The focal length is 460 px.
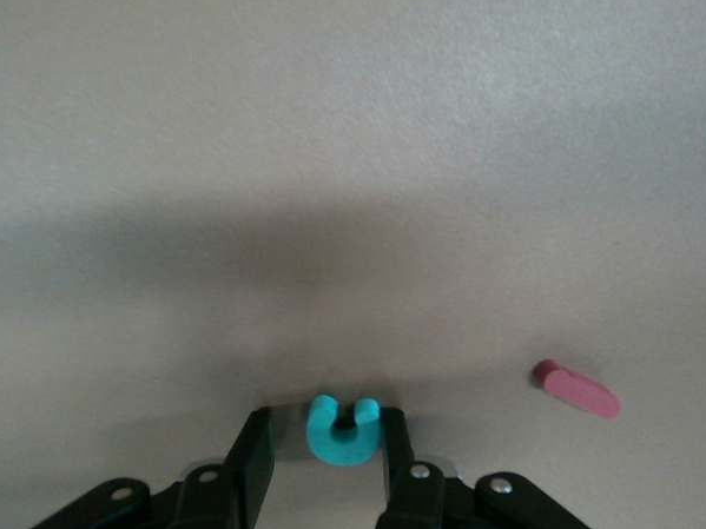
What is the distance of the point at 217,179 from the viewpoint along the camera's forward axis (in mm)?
140

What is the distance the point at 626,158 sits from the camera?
5.46 inches

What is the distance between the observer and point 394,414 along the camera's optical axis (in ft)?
0.504

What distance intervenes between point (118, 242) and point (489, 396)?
5.18 inches

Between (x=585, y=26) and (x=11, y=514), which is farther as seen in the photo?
(x=11, y=514)

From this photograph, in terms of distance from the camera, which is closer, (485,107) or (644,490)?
(485,107)

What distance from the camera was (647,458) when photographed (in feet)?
0.526

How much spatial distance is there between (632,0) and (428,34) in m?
0.059

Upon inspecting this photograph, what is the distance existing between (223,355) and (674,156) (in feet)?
0.512

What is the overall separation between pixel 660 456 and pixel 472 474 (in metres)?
0.067

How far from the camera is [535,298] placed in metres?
0.148

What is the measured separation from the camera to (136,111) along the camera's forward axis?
0.444ft

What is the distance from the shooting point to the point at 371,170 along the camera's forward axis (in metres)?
0.139

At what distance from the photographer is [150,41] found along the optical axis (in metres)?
0.131

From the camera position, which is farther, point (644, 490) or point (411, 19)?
point (644, 490)

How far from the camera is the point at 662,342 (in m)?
0.151

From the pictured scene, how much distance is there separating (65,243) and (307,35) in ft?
0.322

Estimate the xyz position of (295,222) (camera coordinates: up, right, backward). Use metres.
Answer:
(0.013, -0.018, -0.143)

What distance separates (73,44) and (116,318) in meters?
0.083

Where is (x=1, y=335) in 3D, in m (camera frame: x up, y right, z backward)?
(-0.023, -0.115, -0.149)

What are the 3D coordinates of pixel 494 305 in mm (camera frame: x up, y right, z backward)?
(-13, 46, -148)
